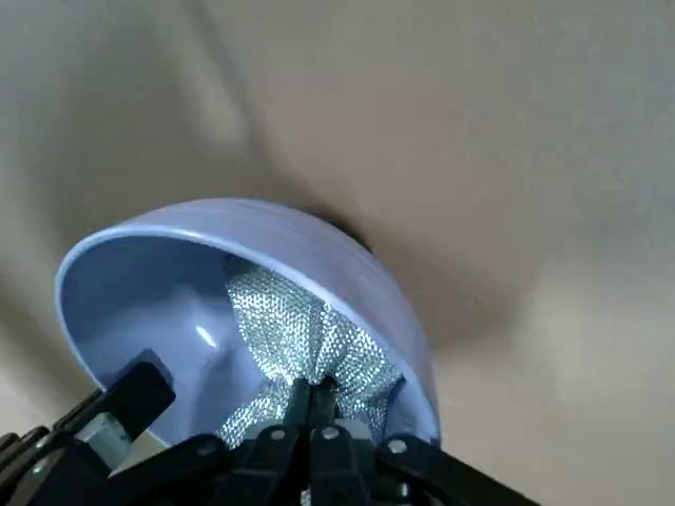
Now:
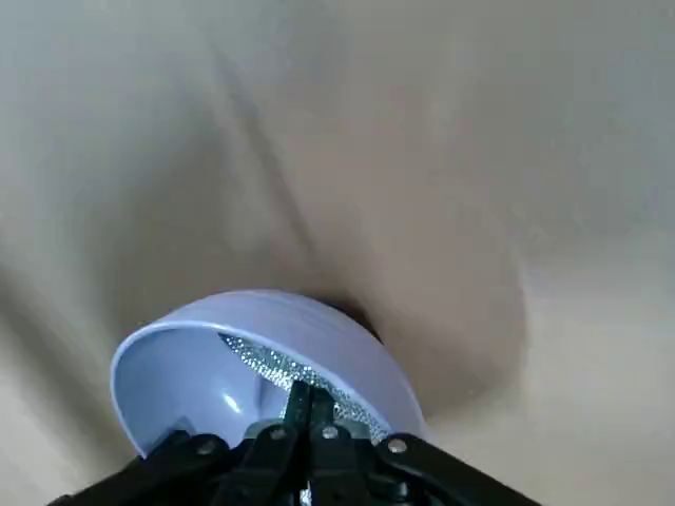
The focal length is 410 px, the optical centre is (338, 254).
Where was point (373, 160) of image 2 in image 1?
[377, 0]
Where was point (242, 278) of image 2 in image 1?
[209, 177]
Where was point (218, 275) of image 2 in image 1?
[181, 174]
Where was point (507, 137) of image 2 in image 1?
out of view
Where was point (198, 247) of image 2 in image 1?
[155, 137]
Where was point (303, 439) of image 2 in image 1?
on the gripper
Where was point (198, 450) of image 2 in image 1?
on the gripper
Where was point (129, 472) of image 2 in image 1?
on the gripper
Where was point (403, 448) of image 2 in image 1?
on the gripper
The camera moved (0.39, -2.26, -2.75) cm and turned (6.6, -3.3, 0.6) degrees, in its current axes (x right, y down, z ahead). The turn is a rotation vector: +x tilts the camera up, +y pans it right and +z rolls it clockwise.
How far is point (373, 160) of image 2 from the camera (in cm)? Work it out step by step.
Same point in image 1: (377, 0)
Lens distortion: small
Without the rotation = (377, 0) rotated by (-6.6, 3.3, -0.6) degrees = (396, 59)
Shift in y = 59 - 160 = -101 px
Pixels from centre = 59 - 254 = -195 px
Depth = (focal length * move down - pixels from centre * move ahead) / shift = (410 * (-2.26) - (-195) * (-2.75)) / (-101) = (-926.6 - 536.25) / (-101) = -1462.85 / (-101) = 14.5 cm
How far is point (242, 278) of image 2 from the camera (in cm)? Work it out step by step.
Same point in image 1: (209, 177)
Lens distortion: small
Without the rotation = (209, 177) rotated by (-6.6, 3.3, -0.6) degrees = (236, 227)
Shift in y = 227 - 278 = -51 px
Pixels from centre = 227 - 254 = -27 px
Depth = (focal length * move down - pixels from centre * move ahead) / shift = (410 * (-2.26) - (-27) * (-2.75)) / (-51) = (-926.6 - 74.25) / (-51) = -1000.85 / (-51) = 19.6 cm
